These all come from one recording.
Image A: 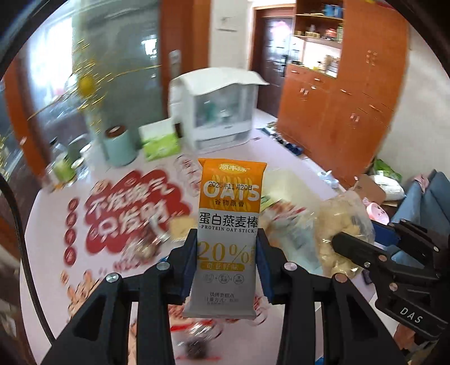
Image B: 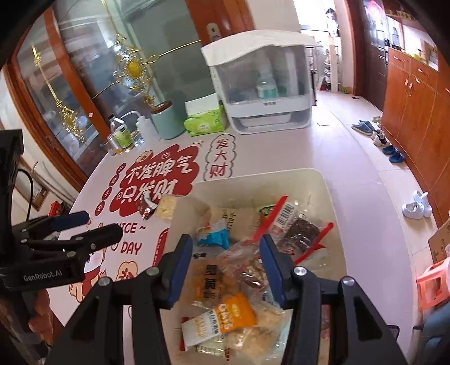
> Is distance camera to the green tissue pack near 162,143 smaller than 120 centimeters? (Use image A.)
yes
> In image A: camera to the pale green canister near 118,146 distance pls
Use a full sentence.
The photo places the pale green canister near 118,146 at a depth of 50.9 centimeters.
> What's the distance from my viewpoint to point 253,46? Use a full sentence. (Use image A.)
Along the camera's viewing axis, point 253,46 is 222.6 centimeters out.
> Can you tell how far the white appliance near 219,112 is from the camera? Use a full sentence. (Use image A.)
The camera sees the white appliance near 219,112 at a depth of 54.9 centimeters.
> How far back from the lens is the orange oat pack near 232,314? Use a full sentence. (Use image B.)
From where the picture was taken, the orange oat pack near 232,314 is about 17.1 centimeters away.
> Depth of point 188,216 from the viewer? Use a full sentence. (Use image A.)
The estimated depth of point 188,216 from the camera is 43.5 centimeters.
